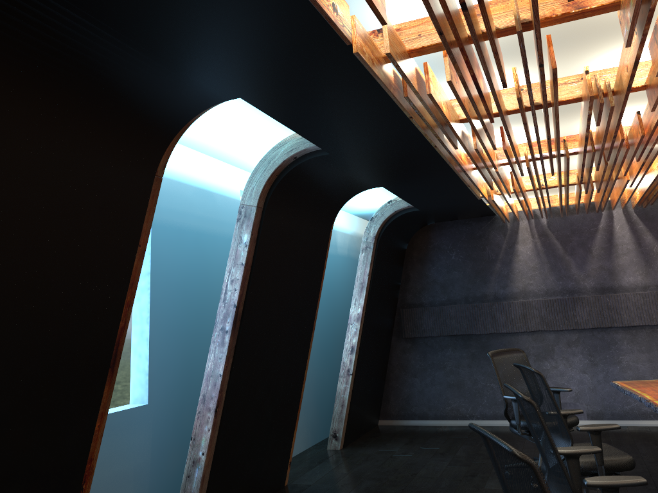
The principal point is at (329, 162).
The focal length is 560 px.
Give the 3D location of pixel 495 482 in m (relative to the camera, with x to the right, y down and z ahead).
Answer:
(1.65, 3.18, 5.58)

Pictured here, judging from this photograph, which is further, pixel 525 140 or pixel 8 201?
pixel 525 140

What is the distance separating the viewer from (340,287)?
31.6 feet

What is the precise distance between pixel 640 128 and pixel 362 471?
4.63m

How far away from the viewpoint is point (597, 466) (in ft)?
13.0

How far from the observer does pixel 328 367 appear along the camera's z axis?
340 inches

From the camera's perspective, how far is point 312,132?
14.0 feet

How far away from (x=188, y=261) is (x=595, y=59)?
4246 mm

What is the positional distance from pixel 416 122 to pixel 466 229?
561 cm

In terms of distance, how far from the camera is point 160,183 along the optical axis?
3723mm

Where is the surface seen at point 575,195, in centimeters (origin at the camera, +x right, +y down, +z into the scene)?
(339, 46, 775)

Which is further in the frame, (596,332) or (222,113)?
(596,332)

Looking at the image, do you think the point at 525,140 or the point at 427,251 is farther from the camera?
the point at 427,251

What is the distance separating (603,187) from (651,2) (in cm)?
467

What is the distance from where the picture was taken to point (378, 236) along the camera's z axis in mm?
7947

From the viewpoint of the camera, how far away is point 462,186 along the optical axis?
648cm

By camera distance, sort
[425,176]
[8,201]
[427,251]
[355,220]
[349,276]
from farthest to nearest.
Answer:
[355,220], [349,276], [427,251], [425,176], [8,201]

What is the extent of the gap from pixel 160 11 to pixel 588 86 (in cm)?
261

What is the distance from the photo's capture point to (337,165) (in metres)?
5.21

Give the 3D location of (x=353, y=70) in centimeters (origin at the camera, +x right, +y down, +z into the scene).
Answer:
(14, -52, 324)

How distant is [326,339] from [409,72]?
651 centimetres

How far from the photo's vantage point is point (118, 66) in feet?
9.59

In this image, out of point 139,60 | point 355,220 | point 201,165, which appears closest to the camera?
point 139,60
